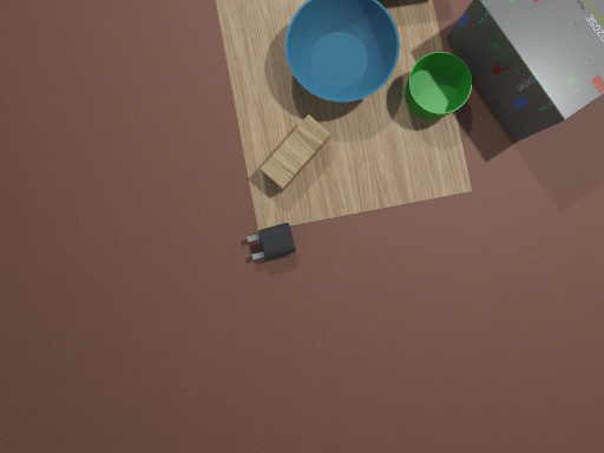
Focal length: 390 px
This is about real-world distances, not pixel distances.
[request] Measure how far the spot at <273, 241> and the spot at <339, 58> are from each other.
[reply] 24.2 centimetres.
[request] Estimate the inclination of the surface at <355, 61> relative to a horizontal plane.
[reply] 0 degrees.
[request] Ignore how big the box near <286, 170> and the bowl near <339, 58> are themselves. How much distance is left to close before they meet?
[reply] 2.2 centimetres.
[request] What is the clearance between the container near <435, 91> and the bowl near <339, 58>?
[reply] 2.0 centimetres.
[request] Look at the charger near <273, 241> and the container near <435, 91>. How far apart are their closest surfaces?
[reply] 20.4 centimetres.
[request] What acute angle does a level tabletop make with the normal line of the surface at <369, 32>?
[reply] 45 degrees.
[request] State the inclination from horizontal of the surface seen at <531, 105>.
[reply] 90 degrees.
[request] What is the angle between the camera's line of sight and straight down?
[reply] 2 degrees.
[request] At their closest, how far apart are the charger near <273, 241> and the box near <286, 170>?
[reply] 3.9 centimetres.
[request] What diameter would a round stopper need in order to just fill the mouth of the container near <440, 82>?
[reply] 7.1 centimetres.
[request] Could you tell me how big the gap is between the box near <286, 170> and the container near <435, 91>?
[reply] 10.3 centimetres.
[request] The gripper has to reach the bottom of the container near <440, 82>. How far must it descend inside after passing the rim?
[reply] 3.1 centimetres.
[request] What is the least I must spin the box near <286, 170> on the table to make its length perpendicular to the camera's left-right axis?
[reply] 43 degrees.
